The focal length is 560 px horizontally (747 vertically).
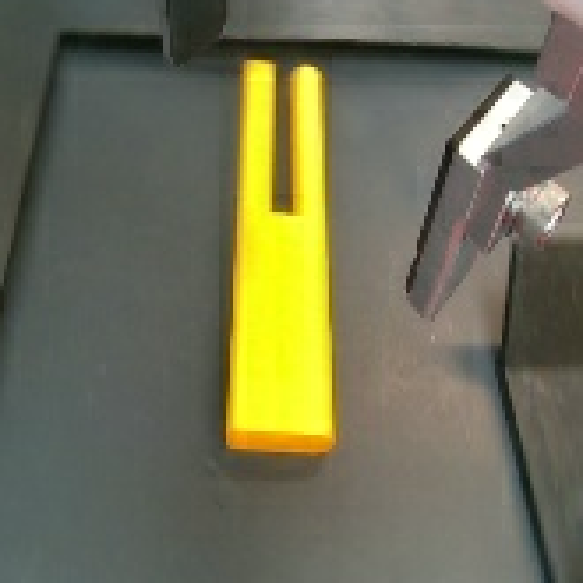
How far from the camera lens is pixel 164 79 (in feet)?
0.948

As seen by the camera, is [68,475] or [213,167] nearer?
[68,475]

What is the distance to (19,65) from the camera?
25.4 centimetres

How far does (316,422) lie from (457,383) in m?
0.067

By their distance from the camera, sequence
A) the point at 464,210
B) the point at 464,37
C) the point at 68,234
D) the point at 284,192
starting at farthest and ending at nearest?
1. the point at 464,37
2. the point at 284,192
3. the point at 68,234
4. the point at 464,210

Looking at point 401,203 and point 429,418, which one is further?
point 401,203

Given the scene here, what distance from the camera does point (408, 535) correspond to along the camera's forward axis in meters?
0.205

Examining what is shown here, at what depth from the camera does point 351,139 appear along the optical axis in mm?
284

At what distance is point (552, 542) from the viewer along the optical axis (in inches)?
7.97

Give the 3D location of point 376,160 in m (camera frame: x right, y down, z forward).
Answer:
(0.043, -0.050, 0.280)

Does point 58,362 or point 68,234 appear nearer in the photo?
point 58,362

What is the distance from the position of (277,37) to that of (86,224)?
5.02 inches

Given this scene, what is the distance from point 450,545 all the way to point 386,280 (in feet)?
0.284

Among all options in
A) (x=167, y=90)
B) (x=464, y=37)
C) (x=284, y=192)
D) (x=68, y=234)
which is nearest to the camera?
(x=68, y=234)

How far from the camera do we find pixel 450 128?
29.4 centimetres

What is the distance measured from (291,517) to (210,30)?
0.425ft

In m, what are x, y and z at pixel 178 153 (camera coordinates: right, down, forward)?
(-0.056, -0.051, 0.268)

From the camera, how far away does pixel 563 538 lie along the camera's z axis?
203mm

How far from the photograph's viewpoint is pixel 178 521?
0.198 m

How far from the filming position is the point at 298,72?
0.281 meters

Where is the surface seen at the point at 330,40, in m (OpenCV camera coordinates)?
(0.021, -0.103, 0.300)

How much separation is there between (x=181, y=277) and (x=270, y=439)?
0.070 meters
